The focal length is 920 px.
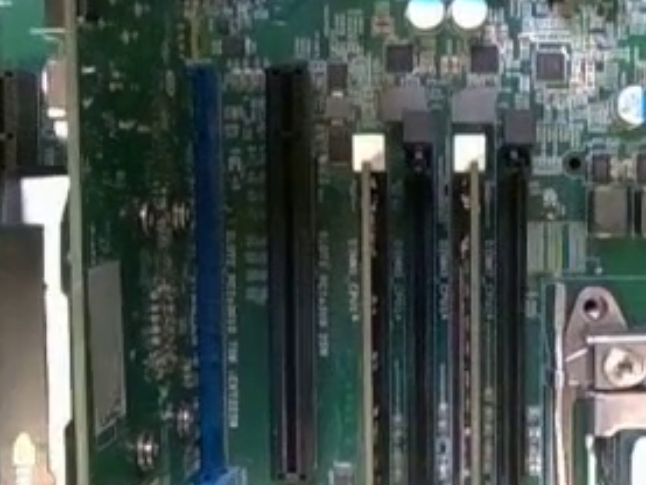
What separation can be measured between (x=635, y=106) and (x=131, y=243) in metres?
0.109

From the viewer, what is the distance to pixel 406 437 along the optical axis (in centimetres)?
20.3

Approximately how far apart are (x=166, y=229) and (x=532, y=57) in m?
0.088

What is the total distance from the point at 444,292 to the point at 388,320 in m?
0.014

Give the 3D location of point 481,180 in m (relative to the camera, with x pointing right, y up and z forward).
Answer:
(0.034, 0.013, 0.196)

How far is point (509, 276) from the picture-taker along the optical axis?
200 mm

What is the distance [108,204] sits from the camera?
150mm

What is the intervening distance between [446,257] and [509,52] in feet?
0.156

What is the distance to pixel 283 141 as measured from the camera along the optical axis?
20.4 centimetres

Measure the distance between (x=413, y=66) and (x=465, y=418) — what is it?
79 millimetres

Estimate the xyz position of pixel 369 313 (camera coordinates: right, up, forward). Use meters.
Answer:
(0.010, -0.014, 0.182)

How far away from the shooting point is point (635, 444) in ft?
0.643

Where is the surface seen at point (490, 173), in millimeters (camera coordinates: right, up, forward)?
(37, 15, 197)

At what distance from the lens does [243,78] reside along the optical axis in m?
0.207

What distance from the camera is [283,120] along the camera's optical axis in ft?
0.669

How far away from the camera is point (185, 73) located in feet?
0.633

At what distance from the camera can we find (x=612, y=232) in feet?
0.644

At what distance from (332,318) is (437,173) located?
0.040m
